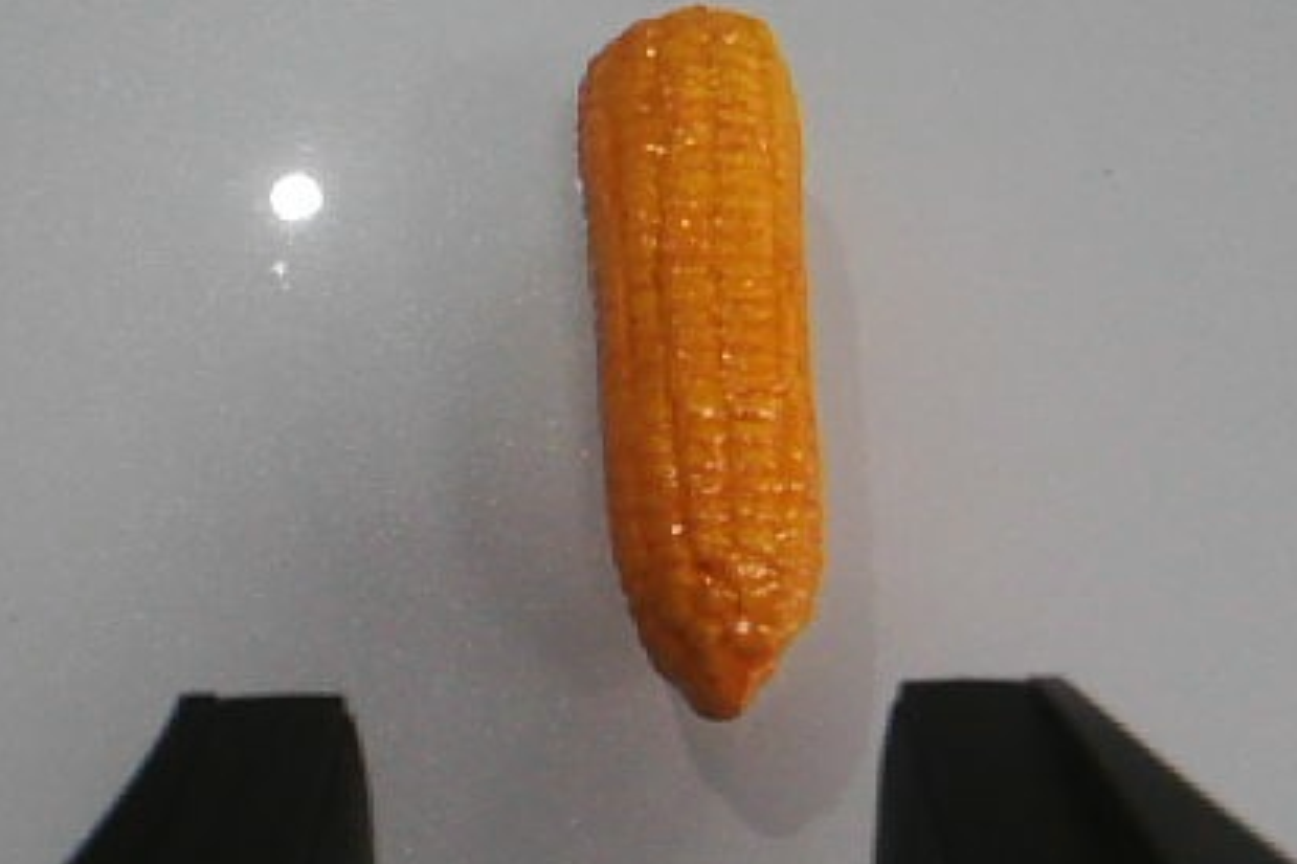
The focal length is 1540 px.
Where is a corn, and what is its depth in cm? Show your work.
Pixel: (692, 108)
Edges: (680, 11), (731, 716)
Size in the image = √((731 − 680)² + (716 − 11)²) = 707 px
Actual size ≈ 13.2 cm
Distance from the camera = focal length × actual size ÷ size in the image = 1540 × 13.2 ÷ 707 = 28.8 cm
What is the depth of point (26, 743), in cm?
29.2
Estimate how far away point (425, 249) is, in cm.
32.8
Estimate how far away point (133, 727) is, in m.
0.29
